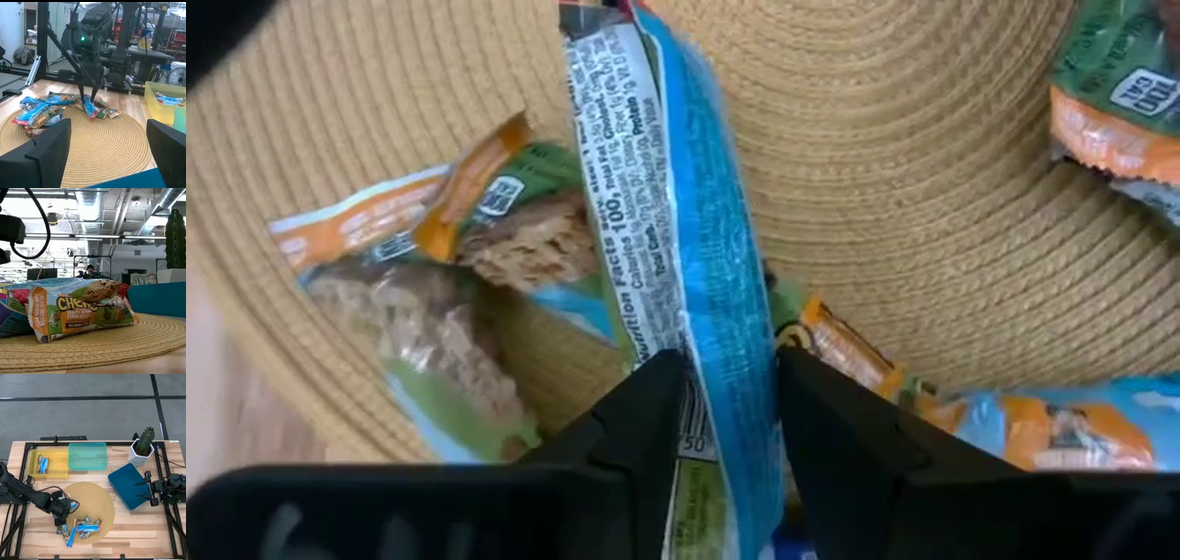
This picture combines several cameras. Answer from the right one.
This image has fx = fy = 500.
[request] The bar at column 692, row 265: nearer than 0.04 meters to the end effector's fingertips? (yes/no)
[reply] yes
